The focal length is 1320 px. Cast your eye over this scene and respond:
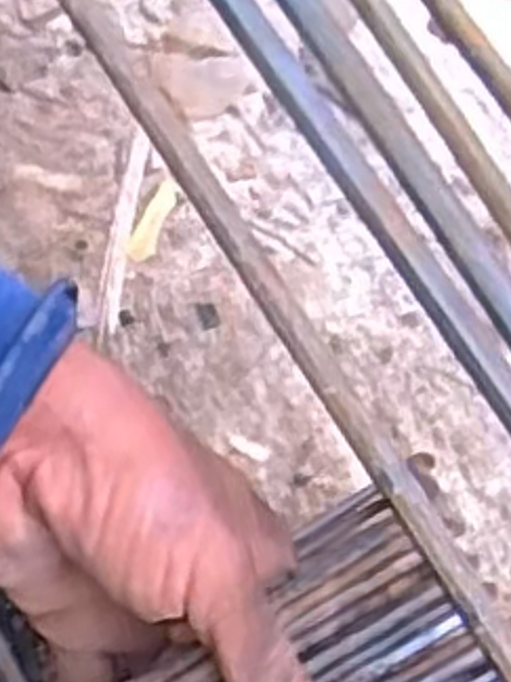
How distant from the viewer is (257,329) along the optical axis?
51.5 cm

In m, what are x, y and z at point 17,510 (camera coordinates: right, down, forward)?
(-0.064, 0.046, 0.353)

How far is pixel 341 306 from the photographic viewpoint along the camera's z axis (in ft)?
1.70

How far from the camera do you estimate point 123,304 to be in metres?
0.52

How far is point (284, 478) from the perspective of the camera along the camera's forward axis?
0.49 meters

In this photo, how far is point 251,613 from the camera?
1.160ft

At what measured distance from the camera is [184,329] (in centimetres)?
51.4

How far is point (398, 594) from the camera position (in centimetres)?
38.6

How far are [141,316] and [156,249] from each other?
29 mm

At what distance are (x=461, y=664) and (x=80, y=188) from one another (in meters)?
0.26

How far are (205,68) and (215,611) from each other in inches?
10.46

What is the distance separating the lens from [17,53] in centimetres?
55.4

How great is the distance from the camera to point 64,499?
34.4 centimetres

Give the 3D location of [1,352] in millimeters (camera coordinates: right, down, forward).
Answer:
(-66, 3, 345)

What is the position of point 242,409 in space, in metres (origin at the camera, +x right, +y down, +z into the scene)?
(-0.005, 0.026, 0.502)

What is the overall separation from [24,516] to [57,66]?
0.836 feet
